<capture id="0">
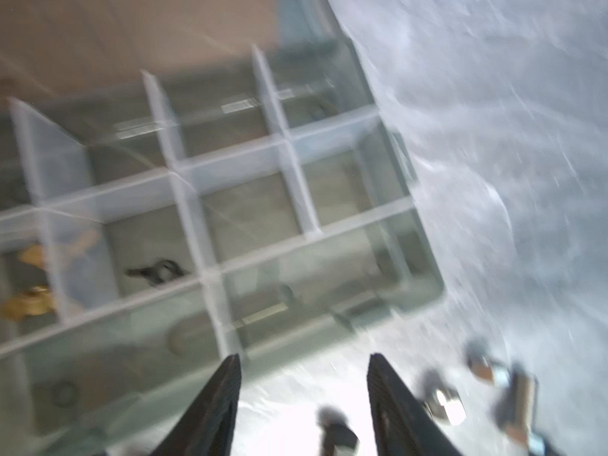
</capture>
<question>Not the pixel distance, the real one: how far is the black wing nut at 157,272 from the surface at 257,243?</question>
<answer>77 mm.</answer>
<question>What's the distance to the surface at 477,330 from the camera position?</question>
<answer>227 mm.</answer>
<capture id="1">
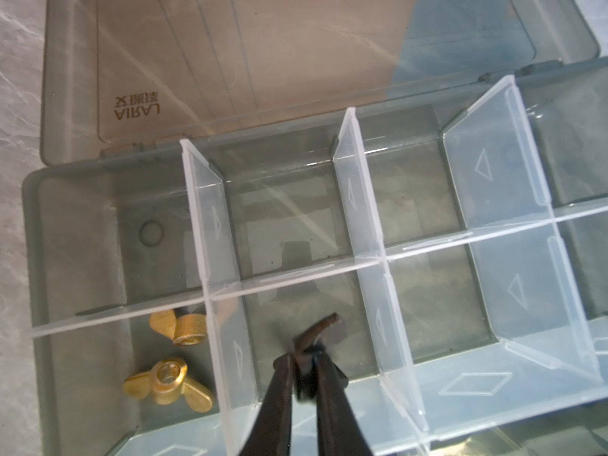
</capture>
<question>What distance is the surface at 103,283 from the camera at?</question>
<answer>143 mm.</answer>
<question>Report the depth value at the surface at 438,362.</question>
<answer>148 mm.</answer>
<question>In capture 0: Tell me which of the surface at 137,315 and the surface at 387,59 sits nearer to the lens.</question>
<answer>The surface at 137,315.</answer>
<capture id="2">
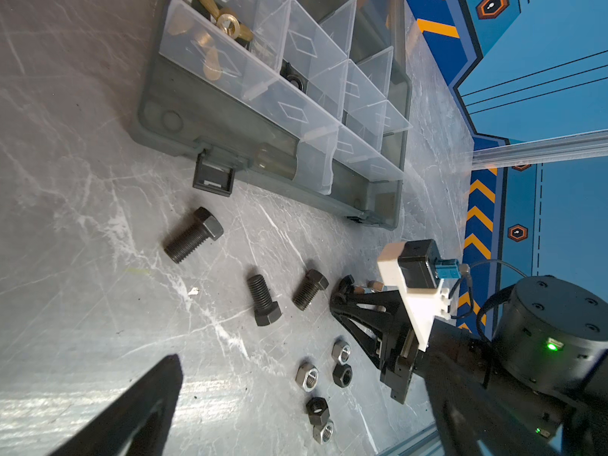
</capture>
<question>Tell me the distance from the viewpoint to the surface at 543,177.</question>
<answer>691 mm.</answer>
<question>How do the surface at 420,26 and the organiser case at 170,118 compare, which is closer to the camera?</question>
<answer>The organiser case at 170,118.</answer>
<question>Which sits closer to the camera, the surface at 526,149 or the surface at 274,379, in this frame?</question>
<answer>The surface at 274,379.</answer>
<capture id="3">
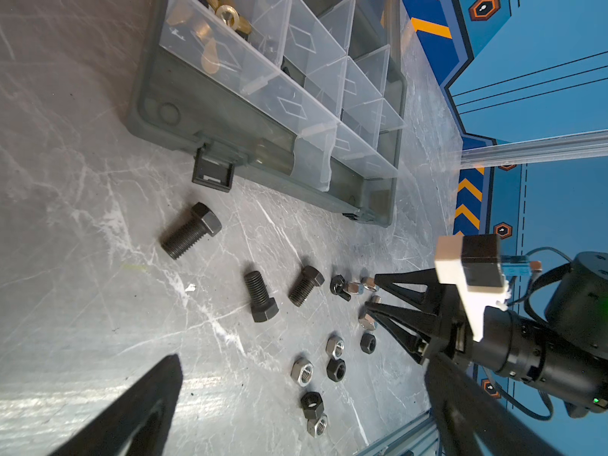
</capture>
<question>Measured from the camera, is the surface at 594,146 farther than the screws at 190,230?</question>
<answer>Yes.</answer>
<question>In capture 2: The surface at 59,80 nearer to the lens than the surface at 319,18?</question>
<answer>Yes.</answer>
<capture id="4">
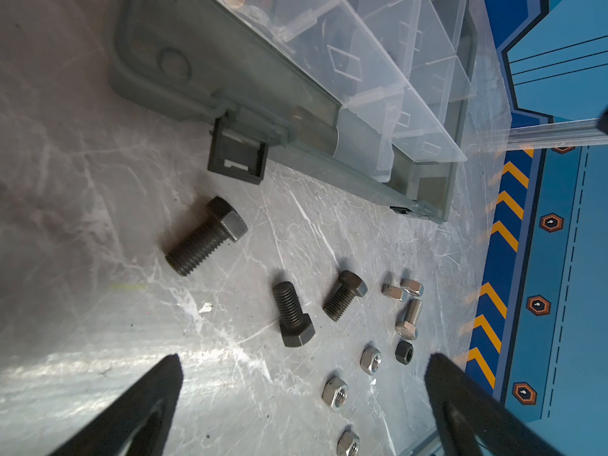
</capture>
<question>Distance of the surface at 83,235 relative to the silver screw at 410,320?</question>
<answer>341 mm.</answer>
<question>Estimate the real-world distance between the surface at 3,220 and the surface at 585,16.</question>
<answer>725 mm.</answer>
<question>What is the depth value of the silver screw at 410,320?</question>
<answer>334 mm.</answer>
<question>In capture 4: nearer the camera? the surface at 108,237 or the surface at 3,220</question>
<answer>The surface at 3,220.</answer>
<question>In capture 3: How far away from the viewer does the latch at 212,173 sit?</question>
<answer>176 mm.</answer>
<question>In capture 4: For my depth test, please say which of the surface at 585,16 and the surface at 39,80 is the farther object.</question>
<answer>The surface at 585,16.</answer>
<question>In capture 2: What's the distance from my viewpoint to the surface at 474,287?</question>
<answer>736 mm.</answer>
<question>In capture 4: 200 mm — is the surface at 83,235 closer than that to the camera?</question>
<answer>Yes.</answer>
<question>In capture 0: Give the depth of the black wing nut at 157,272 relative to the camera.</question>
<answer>194 mm.</answer>
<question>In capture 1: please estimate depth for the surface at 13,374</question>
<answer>152 mm.</answer>
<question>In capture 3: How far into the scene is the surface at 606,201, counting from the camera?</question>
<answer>607 mm.</answer>
